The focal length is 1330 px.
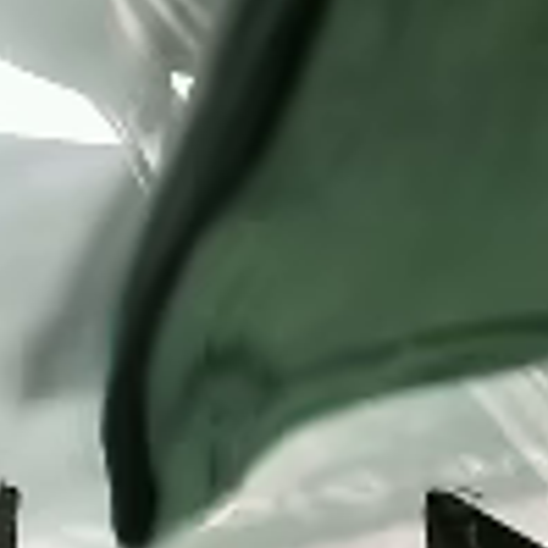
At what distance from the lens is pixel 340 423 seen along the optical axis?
0.255m

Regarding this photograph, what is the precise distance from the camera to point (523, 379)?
29.0 centimetres

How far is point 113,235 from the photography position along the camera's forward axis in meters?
0.178

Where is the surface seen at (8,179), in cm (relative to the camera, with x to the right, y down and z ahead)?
(-3.2, -1.1, 16.1)

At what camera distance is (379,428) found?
0.267 metres

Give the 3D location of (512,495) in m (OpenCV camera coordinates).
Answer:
(0.061, 0.056, 0.338)

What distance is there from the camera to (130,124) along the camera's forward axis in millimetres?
166

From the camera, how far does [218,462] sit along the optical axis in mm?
240

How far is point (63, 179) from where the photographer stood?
0.546ft

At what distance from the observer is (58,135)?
161mm

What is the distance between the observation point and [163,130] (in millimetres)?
170
